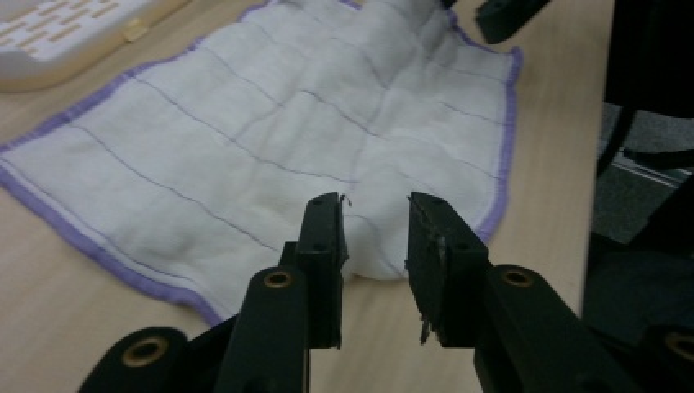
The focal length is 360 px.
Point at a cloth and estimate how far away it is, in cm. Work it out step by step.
Position in the image: (331, 97)
Opposite edges: (37, 212), (513, 96)
Span in the image = sqrt((513 - 37)^2 + (212 - 96)^2) = 490 px
True span: about 28.4 cm
Distance = focal length * true span / span in the image = 360 * 28.4 / 490 = 20.9 cm
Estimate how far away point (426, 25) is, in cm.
25.8
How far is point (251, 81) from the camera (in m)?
0.230
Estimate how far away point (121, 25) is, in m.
0.232
